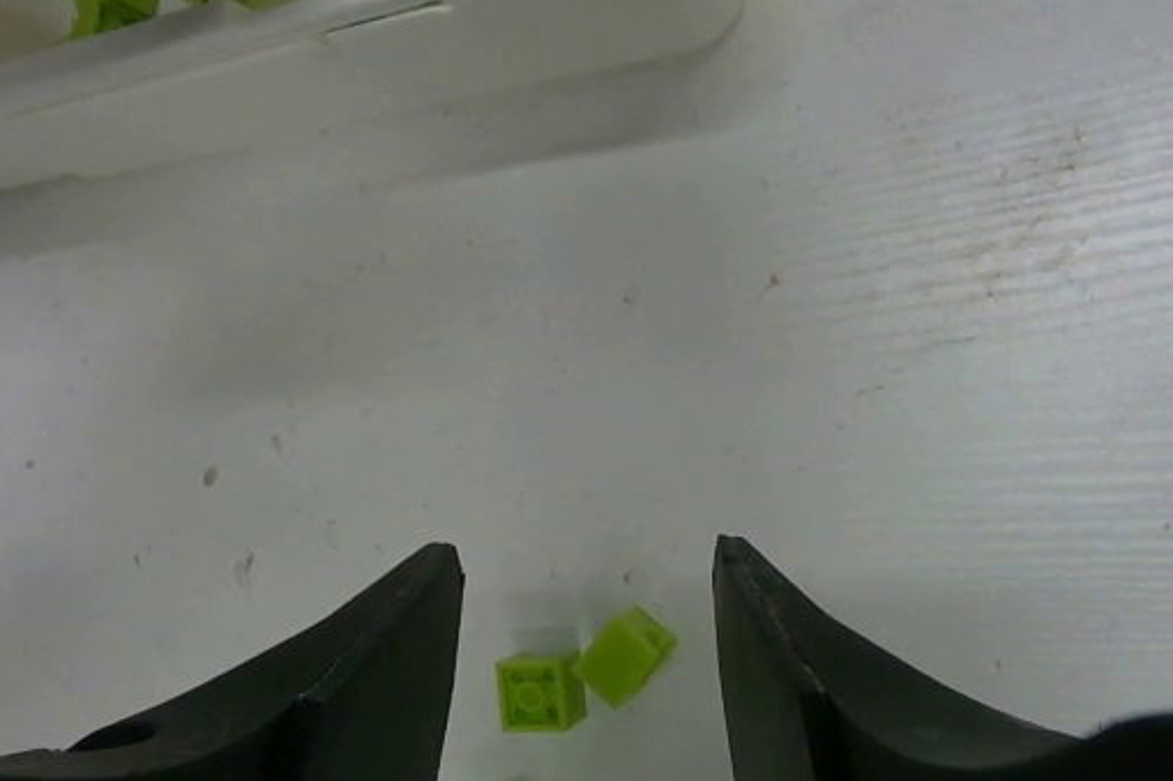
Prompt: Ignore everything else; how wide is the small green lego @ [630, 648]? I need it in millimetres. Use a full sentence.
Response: Measured across, the small green lego @ [630, 648] comes to 13 mm.

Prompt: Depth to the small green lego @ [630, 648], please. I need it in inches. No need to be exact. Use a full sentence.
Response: Looking through the camera, the small green lego @ [630, 648] is about 8 in away.

